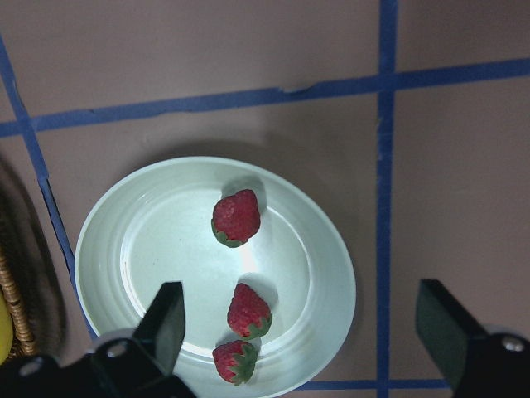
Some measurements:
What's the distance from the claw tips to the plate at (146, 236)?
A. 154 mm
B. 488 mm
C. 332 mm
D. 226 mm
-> A
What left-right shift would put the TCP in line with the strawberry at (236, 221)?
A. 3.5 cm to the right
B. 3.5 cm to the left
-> B
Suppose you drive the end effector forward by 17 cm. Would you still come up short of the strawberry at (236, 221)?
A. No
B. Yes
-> A
